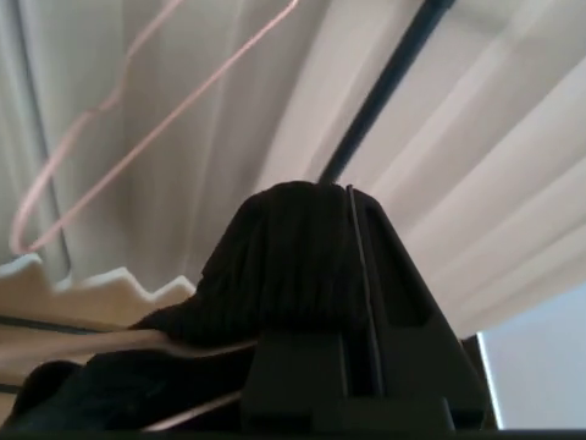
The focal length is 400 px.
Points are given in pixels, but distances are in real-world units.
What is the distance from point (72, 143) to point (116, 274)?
0.59 m

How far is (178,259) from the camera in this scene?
117.5cm

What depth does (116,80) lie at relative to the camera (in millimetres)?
669

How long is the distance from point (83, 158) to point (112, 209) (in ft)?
0.64

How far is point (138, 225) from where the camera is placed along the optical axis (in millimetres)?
1037

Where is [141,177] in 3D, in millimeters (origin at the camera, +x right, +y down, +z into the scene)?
(-336, -93, 883)

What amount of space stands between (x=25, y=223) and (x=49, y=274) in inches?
10.29

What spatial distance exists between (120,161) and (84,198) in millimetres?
165

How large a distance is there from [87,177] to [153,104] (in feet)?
0.89

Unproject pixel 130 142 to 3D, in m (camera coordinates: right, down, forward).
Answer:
(-0.324, -0.154, 0.794)

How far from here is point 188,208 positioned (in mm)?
971

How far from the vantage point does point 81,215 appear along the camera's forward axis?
98.8 cm

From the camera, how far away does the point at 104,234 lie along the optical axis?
1.06m

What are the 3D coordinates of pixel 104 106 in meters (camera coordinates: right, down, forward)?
(-0.337, -0.202, 0.713)

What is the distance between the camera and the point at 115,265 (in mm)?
1217

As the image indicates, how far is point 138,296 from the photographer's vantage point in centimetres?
127.2

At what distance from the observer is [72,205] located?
94.1 cm
